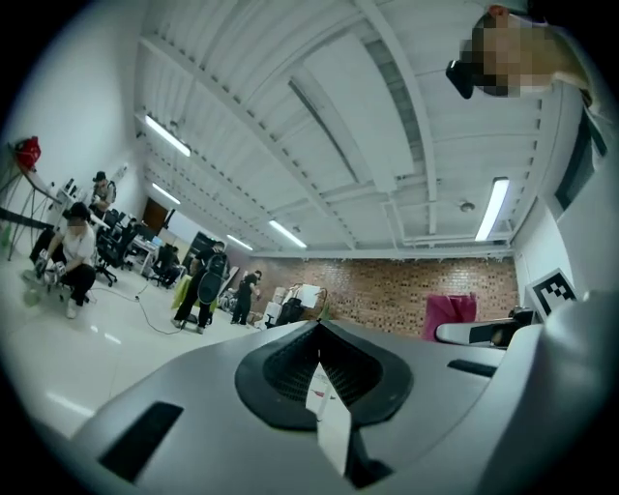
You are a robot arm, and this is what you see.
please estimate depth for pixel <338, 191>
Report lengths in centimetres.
236.2cm
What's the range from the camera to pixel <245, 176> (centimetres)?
261.5cm
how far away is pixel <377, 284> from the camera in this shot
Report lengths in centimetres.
280.2cm
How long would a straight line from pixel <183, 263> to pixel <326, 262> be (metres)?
6.666m
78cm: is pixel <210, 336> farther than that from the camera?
Yes
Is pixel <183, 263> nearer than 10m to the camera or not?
Yes
